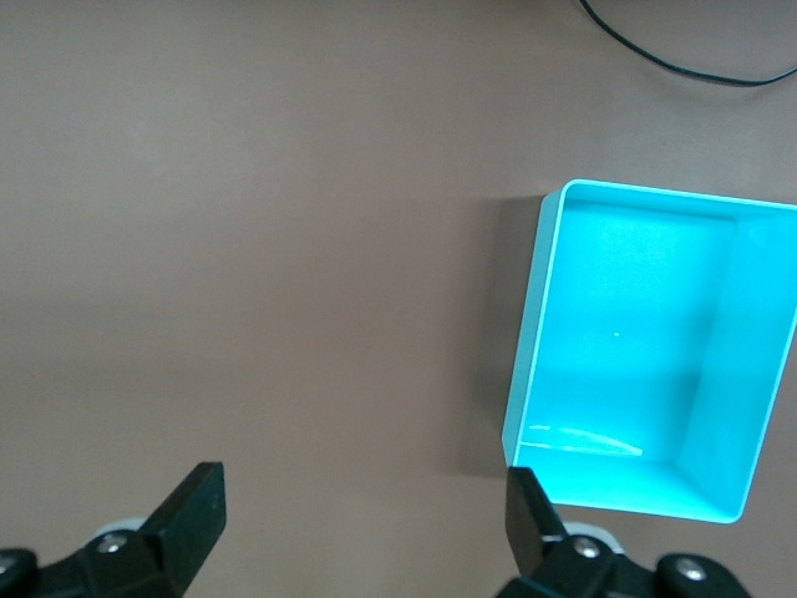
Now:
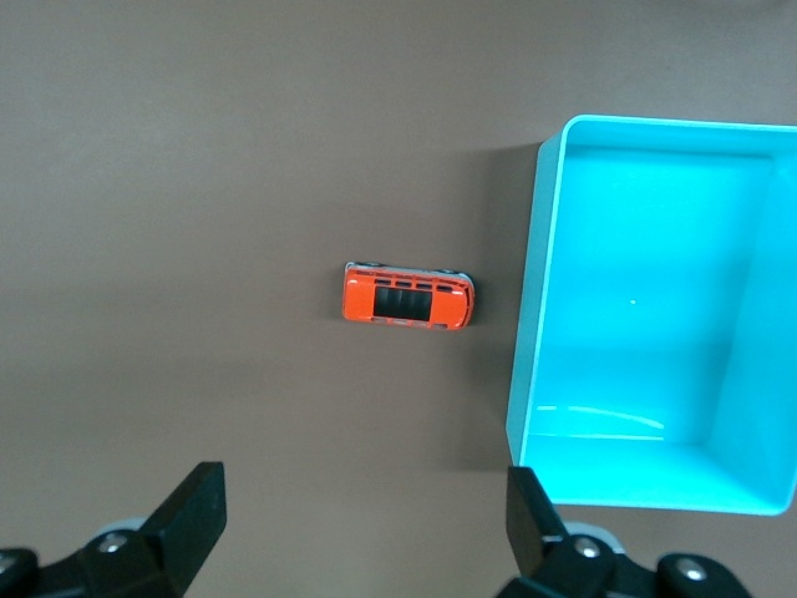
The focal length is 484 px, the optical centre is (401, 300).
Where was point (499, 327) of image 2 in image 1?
[500, 350]
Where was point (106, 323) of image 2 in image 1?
[154, 326]
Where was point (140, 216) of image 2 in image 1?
[195, 235]
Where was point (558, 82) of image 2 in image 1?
[560, 147]
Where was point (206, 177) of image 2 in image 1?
[256, 205]
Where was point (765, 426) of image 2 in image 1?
[724, 447]
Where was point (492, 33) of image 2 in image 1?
[508, 103]
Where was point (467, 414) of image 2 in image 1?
[468, 426]
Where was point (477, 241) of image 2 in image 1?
[485, 274]
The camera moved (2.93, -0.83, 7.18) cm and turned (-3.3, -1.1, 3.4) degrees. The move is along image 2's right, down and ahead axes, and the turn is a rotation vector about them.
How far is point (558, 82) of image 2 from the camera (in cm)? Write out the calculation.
Match in image 1: (560, 147)
Lens distortion: small
Corrected for the turn = (560, 147) rotated by (3.3, 1.1, -3.4) degrees = (563, 105)
Parallax in y = 105 - 82 = 23 px
Pixels from centre = 105 - 300 = -195 px
Depth = (focal length * move down - pixels from centre * move ahead) / parallax = (484 * (-0.83) - (-195) * 7.18) / 23 = (-401.72 - (-1400.1)) / 23 = 998.38 / 23 = 43.4 cm
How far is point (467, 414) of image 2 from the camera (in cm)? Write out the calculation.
Match in image 1: (468, 426)
Lens distortion: small
Corrected for the turn = (468, 426) rotated by (3.3, 1.1, -3.4) degrees = (483, 393)
Parallax in y = 393 - 414 = -21 px
Pixels from centre = 393 - 300 = 93 px
Depth = (focal length * move down - pixels from centre * move ahead) / parallax = (484 * (-0.83) - 93 * 7.18) / (-21) = (-401.72 - 667.74) / (-21) = -1069.46 / (-21) = 50.9 cm
